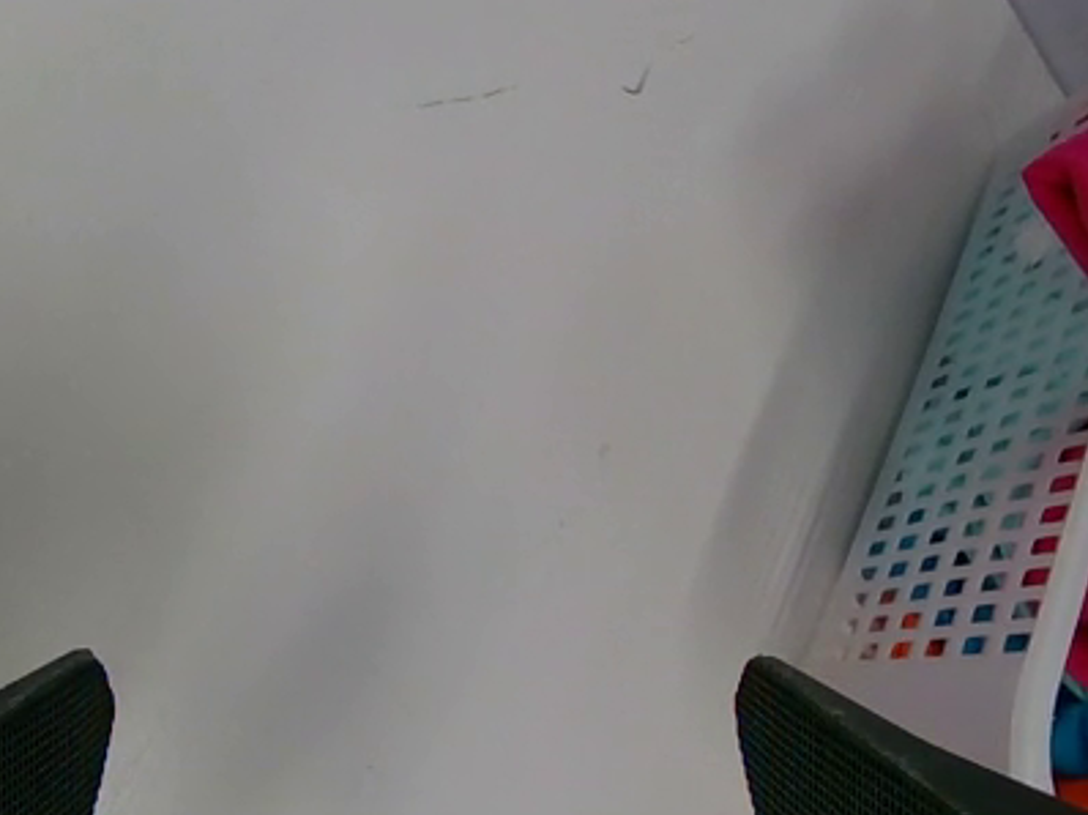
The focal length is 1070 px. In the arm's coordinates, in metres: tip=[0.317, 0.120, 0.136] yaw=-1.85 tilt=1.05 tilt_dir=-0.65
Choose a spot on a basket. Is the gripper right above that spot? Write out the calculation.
Basket: at (944, 633)
Spot straight below the gripper: (149, 652)
Error right in the picture ~ 0.220 m
Error up in the picture ~ 0.005 m
Picture right, in the arm's axes = (cos(yaw), sin(yaw)) = (cos(-1.85), sin(-1.85)) = (-0.276, -0.961)
Picture up, in the arm's axes = (-sin(yaw), cos(yaw)) = (0.961, -0.276)
Move = error right * picture right + error up * picture up = 0.220 * (-0.276, -0.961) + 0.005 * (0.961, -0.276) = (-0.056, -0.213) m
Target = tip + move = (0.317, 0.120) + (-0.056, -0.213) = (0.261, -0.093) m
Length of the move = sqrt((-0.056)**2 + (-0.213)**2) = 0.220 m
Lined up (within 0.02 m)? 0.220 >= 0.02, so no
